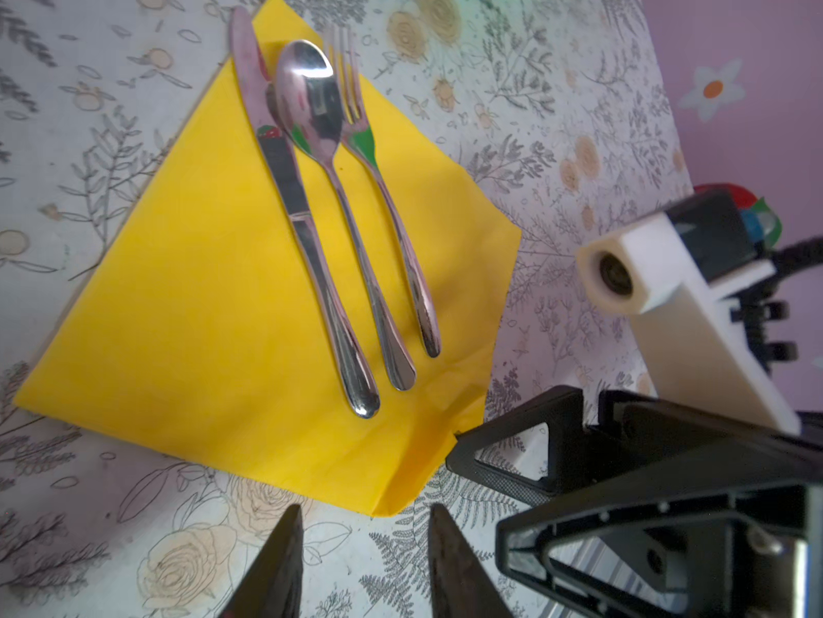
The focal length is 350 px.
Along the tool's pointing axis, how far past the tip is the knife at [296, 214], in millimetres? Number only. 107
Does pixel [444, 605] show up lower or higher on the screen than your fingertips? lower
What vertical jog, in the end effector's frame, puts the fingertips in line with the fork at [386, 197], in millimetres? 61 up
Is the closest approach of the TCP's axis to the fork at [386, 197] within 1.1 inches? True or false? false
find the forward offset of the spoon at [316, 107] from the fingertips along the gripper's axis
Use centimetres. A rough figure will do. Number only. 12
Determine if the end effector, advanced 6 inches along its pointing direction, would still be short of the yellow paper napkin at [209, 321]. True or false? false
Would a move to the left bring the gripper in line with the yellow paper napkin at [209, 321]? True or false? true
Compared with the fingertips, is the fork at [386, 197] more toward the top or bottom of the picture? top
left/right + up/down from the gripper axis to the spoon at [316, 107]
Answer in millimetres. 22 left, 100 up
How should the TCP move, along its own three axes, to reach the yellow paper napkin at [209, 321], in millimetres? 64 left, 25 up, 67 forward
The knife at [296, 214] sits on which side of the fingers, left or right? left
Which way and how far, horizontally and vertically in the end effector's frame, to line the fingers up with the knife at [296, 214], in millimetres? 32 left, 58 up
